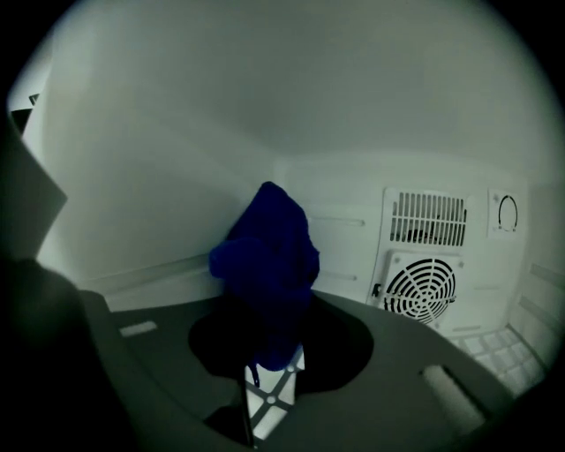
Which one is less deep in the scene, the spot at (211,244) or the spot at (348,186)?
the spot at (211,244)
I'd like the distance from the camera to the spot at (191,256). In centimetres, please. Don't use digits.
eight centimetres
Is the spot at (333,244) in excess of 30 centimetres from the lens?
no
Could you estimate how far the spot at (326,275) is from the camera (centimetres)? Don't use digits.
fourteen centimetres
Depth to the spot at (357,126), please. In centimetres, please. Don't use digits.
eight centimetres
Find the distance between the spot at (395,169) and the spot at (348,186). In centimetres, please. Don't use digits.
five centimetres
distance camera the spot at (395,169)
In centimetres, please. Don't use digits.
ten centimetres
